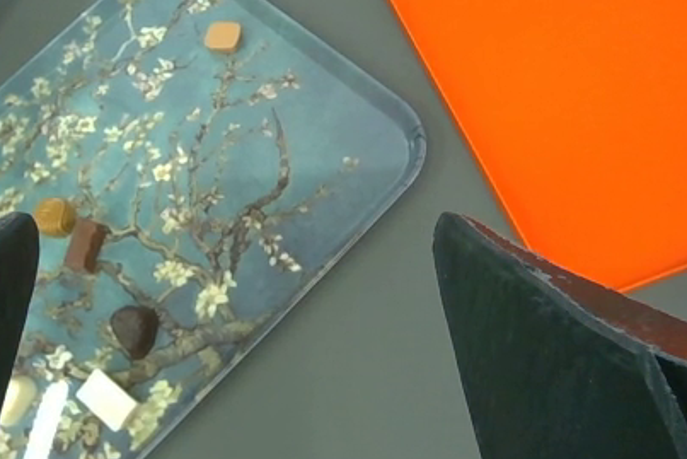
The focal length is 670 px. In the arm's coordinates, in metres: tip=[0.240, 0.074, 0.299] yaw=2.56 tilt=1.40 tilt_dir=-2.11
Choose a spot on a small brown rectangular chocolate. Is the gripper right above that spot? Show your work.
Small brown rectangular chocolate: pixel (82, 258)
Spot straight below the gripper: (364, 408)
Error right in the image: about -0.184 m
Error up in the image: about 0.102 m
Image right, in the arm's axes = (cos(yaw), sin(yaw)) = (cos(2.56), sin(2.56)) = (-0.836, 0.549)
Image up, in the arm's axes = (-sin(yaw), cos(yaw)) = (-0.549, -0.836)
Move = error right * image right + error up * image up = -0.184 * (-0.836, 0.549) + 0.102 * (-0.549, -0.836) = (0.098, -0.186) m
New position = tip + move = (0.240, 0.074) + (0.098, -0.186) = (0.338, -0.112) m
Length of the move = sqrt(0.098^2 + (-0.186)^2) = 0.210 m
Lined up (within 0.02 m)? 0.210 >= 0.02, so no
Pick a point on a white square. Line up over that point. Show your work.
White square: pixel (104, 398)
Spot straight below the gripper: (364, 408)
Error right in the image: about -0.158 m
Error up in the image: about 0.009 m
Image right, in the arm's axes = (cos(yaw), sin(yaw)) = (cos(2.56), sin(2.56)) = (-0.836, 0.549)
Image up, in the arm's axes = (-sin(yaw), cos(yaw)) = (-0.549, -0.836)
Move = error right * image right + error up * image up = -0.158 * (-0.836, 0.549) + 0.009 * (-0.549, -0.836) = (0.127, -0.094) m
New position = tip + move = (0.240, 0.074) + (0.127, -0.094) = (0.367, -0.020) m
Length of the move = sqrt(0.127^2 + (-0.094)^2) = 0.158 m
Lined up already (within 0.02 m)? 0.158 >= 0.02, so no
